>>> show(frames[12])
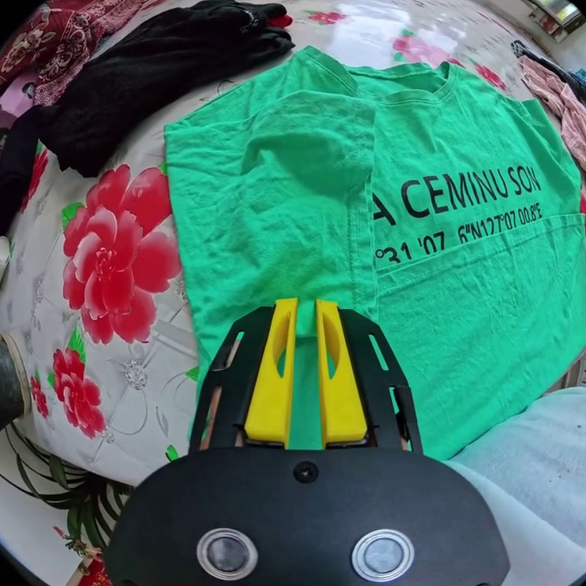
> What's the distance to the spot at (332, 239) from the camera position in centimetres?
19.4
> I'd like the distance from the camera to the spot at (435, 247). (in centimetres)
19.5
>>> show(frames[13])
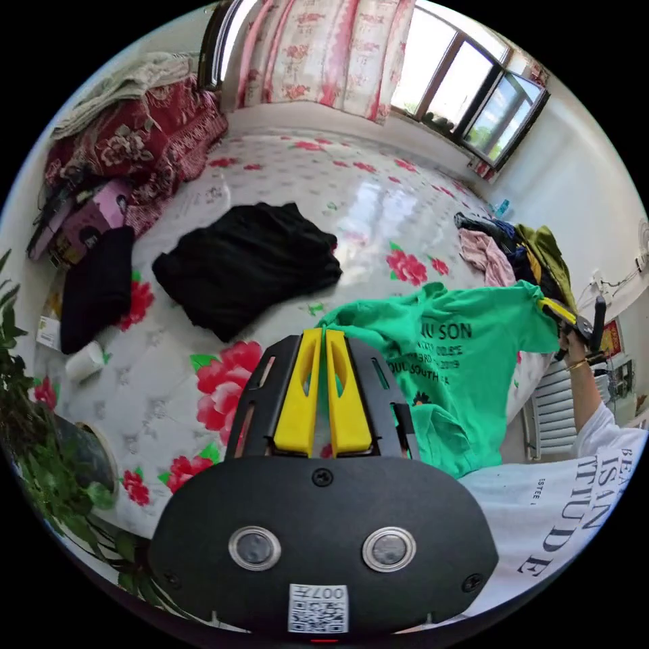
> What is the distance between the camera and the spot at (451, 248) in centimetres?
71.5
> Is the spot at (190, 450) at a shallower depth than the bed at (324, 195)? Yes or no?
yes
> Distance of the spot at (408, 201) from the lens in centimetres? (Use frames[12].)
19.4
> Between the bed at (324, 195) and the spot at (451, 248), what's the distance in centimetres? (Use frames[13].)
60.7
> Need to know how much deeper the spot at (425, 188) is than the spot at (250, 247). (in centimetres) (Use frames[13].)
61.0
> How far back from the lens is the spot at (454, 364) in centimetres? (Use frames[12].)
18.8
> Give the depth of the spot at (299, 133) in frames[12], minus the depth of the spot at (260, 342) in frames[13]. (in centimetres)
-20.6
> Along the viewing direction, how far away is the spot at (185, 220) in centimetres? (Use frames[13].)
47.4
